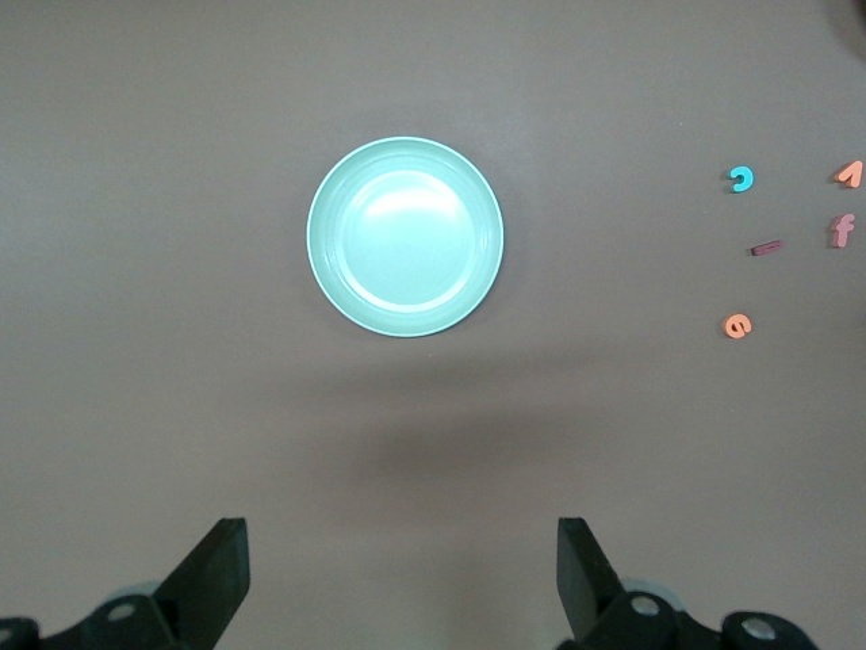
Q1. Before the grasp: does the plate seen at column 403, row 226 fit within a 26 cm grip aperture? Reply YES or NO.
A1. YES

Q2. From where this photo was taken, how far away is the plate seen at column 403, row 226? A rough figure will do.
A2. 54 cm

